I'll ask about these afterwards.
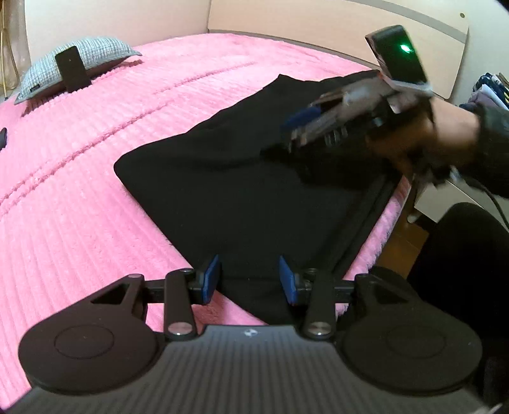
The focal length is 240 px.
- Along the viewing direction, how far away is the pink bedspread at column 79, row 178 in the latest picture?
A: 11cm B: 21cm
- B
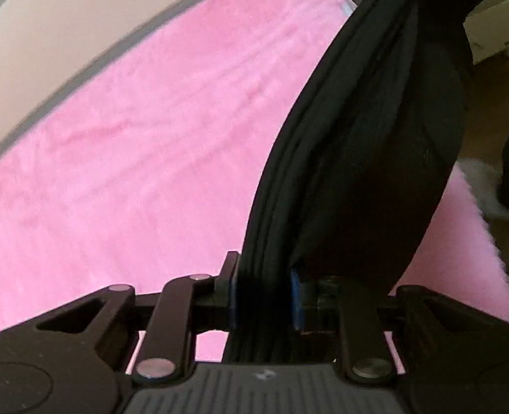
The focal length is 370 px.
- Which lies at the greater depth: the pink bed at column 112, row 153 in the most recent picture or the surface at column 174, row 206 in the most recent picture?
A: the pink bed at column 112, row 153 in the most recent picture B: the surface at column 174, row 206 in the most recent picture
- A
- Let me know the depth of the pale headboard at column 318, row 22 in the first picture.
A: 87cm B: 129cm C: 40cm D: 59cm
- A
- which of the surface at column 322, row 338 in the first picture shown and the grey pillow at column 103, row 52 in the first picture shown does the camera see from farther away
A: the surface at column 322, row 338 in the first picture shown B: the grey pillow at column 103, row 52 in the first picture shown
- B
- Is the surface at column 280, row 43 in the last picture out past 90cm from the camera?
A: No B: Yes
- A
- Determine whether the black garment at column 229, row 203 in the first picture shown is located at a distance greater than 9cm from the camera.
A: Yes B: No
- A
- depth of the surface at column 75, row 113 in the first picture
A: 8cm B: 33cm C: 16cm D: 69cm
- B
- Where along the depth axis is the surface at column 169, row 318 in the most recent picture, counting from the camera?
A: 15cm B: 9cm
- B
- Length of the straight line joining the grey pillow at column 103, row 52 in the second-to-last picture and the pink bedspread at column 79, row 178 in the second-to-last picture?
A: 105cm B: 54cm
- B
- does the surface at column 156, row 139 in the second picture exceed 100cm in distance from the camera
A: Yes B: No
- B
